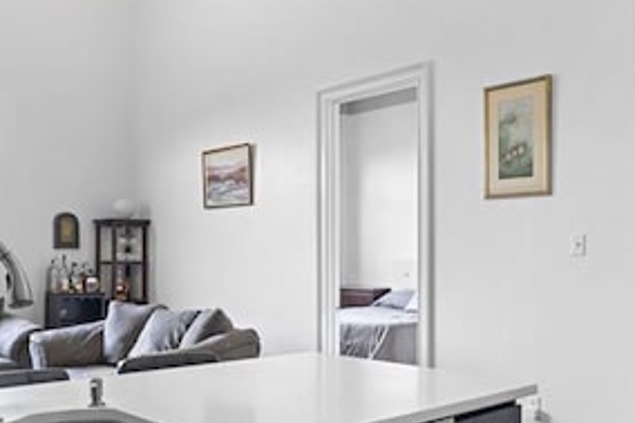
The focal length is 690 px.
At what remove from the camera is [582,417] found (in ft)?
11.7

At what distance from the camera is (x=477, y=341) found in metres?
4.06

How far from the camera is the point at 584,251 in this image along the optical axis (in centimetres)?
365

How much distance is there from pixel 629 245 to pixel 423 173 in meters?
1.30

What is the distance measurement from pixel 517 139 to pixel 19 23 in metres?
4.81

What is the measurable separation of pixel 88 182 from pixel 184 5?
1.93 m

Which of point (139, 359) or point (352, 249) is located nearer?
point (139, 359)

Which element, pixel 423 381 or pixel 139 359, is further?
pixel 139 359

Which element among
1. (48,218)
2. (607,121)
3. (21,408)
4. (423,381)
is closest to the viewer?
(21,408)

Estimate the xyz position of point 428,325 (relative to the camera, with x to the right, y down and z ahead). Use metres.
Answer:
(0.68, 0.72, 4.29)

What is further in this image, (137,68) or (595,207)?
(137,68)

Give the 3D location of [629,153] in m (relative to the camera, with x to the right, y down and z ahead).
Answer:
(1.50, -0.26, 3.52)

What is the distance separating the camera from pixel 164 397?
176 centimetres

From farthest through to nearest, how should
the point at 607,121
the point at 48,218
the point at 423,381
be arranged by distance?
the point at 48,218 → the point at 607,121 → the point at 423,381

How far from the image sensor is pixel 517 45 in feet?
13.2

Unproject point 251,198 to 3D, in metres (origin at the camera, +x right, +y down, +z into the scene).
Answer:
(-0.56, -0.09, 5.66)

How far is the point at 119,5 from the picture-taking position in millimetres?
7172

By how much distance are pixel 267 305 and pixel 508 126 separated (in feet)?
7.89

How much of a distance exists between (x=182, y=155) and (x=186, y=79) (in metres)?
0.70

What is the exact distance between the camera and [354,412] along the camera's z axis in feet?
5.18

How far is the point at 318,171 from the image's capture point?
5151 millimetres

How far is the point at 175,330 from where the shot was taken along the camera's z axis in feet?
15.9

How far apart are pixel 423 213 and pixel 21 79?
4.19m
